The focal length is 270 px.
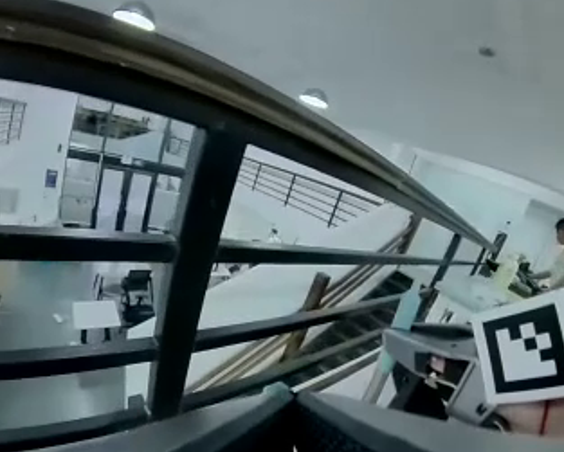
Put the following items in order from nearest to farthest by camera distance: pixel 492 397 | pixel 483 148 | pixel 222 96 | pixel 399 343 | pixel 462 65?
pixel 492 397 → pixel 399 343 → pixel 222 96 → pixel 462 65 → pixel 483 148

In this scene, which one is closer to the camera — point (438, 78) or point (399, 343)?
point (399, 343)

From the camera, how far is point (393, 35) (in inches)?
115.86

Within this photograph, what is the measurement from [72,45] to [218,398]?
63.4 cm

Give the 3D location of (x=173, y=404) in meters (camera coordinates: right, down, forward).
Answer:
(-0.206, 0.330, 0.425)

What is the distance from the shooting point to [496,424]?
0.141 m

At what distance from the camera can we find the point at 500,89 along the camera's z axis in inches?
104.61

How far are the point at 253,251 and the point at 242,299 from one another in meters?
2.223

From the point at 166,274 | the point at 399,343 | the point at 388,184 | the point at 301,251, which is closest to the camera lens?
the point at 399,343

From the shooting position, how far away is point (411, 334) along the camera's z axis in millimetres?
246

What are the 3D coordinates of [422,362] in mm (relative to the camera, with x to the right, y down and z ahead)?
(127, 121, 209)

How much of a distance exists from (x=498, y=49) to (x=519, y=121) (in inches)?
41.13

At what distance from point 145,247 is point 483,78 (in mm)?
3992

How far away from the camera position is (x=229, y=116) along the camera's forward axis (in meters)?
0.314

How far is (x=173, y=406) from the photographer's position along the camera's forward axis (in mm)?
425

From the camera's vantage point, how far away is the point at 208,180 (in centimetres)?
33.6

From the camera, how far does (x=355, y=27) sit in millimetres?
3105

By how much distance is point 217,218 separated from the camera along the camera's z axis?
36.3cm

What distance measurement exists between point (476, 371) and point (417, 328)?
0.111 meters

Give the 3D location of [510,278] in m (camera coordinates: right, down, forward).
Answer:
(1.079, 0.221, 1.039)

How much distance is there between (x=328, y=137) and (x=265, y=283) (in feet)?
8.106

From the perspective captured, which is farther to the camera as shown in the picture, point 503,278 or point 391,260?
point 503,278

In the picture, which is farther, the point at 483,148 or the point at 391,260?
the point at 483,148
